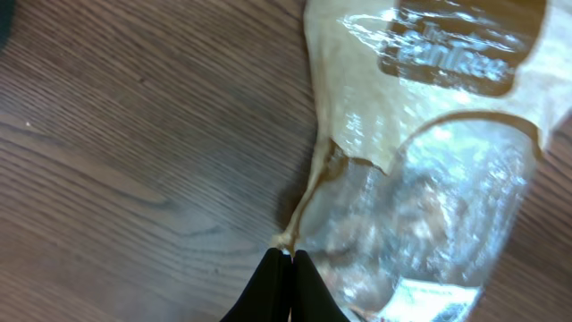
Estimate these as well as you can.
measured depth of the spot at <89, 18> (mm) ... 171
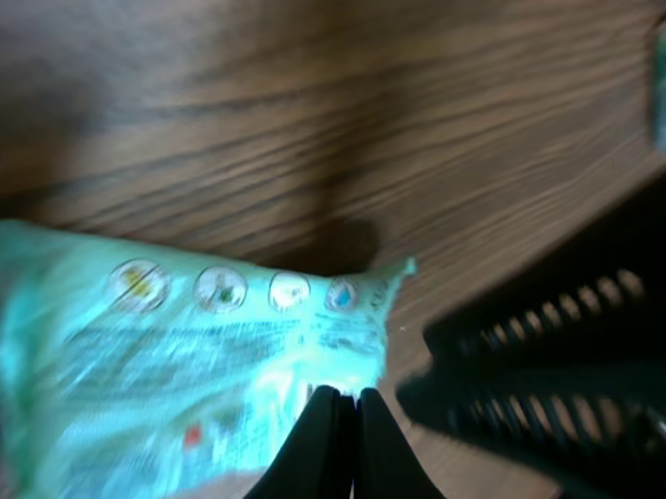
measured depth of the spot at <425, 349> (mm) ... 211
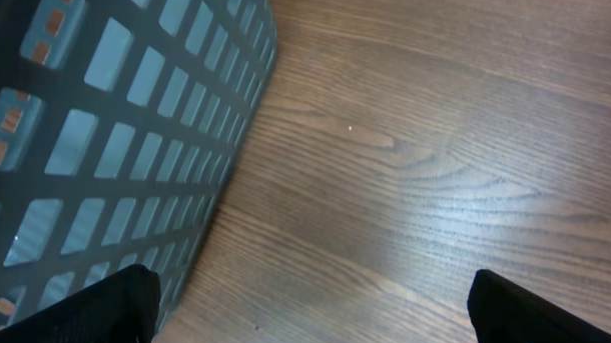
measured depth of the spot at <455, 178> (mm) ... 295
